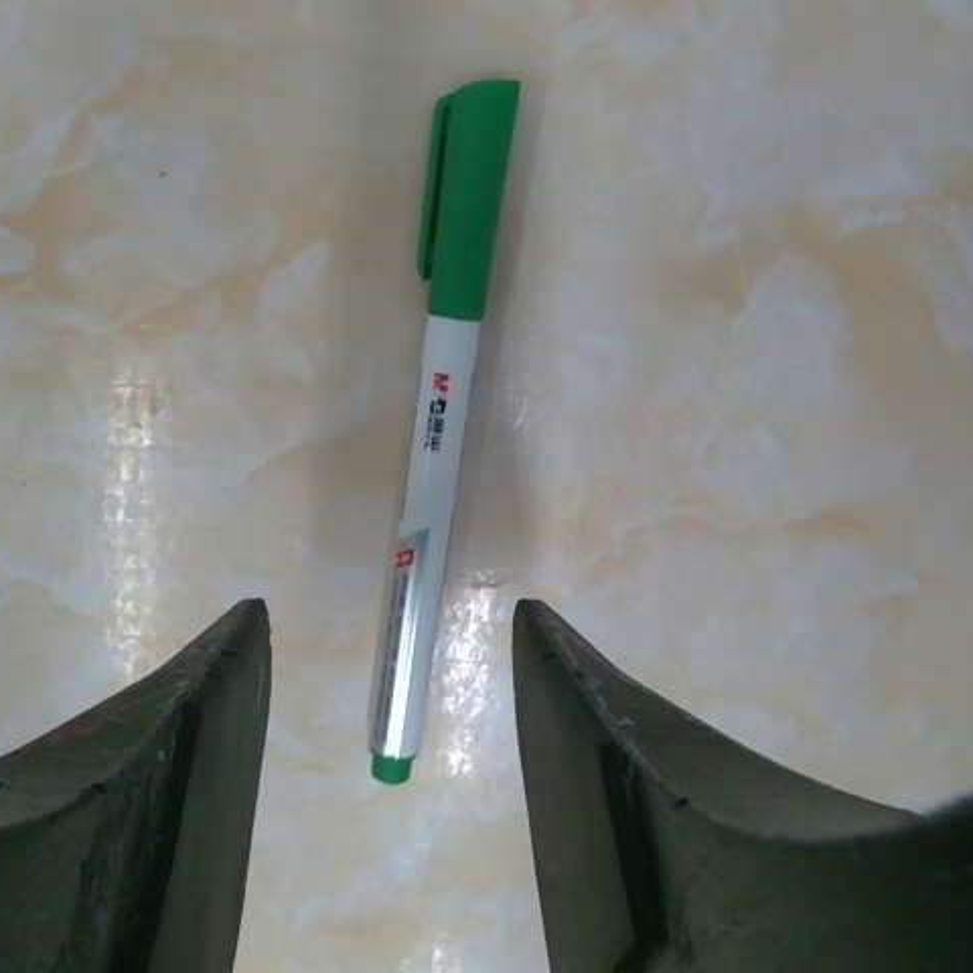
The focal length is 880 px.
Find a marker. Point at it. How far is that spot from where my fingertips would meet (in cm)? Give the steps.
Where the fingertips would meet: pixel (393, 613), depth ~ 14.9 cm
Marker: pixel (477, 110), depth ~ 15.4 cm
Ahead = object depth - fingertip depth = 15.4 - 14.9 = 0.5 cm
Right of the fingertips ~ 1.5 cm
Down from the fingertips ~ -8.8 cm
Distance = sqrt(ahead**2 + right**2 + down**2) = sqrt(0.5**2 + 1.5**2 + (-8.8)**2) = 8.9 cm
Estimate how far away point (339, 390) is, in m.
0.176
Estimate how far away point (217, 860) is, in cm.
9.8
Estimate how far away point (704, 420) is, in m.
0.180
